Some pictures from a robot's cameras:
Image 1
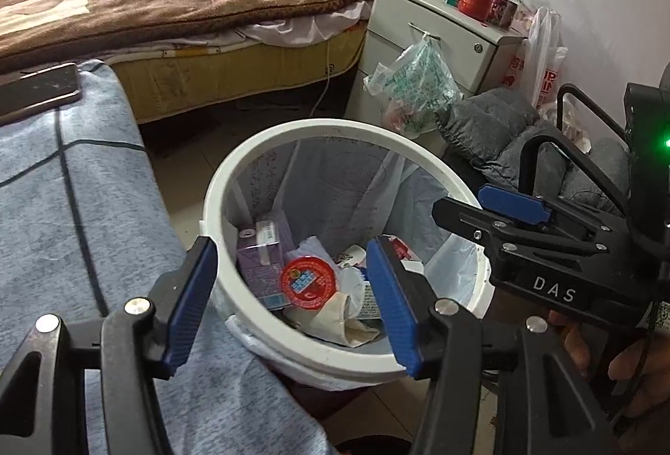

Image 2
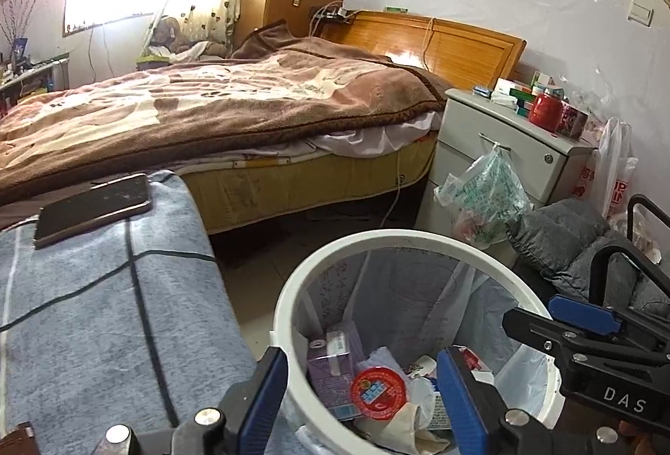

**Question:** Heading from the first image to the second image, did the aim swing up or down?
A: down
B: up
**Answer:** B

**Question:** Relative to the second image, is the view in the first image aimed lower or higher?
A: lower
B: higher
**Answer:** A

